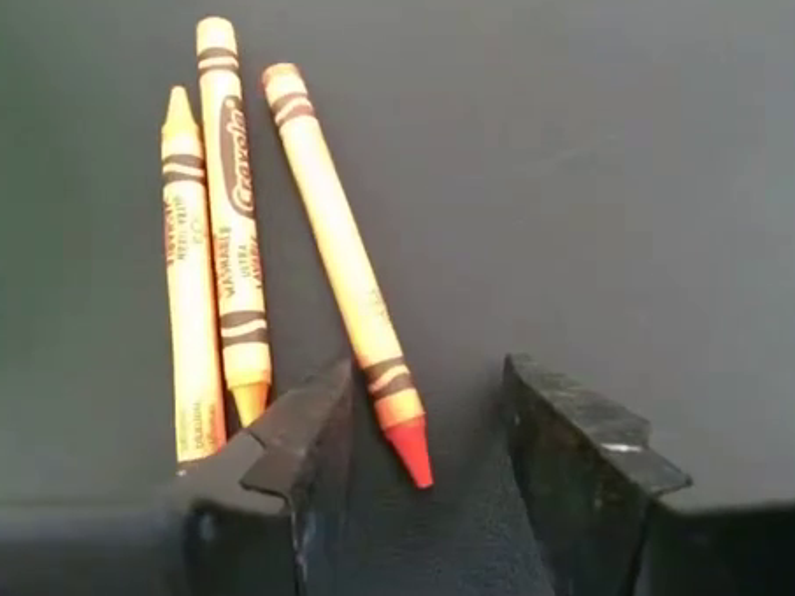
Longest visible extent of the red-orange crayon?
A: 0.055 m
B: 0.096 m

B: 0.096 m

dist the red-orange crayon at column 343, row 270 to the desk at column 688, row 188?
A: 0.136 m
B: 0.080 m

B: 0.080 m

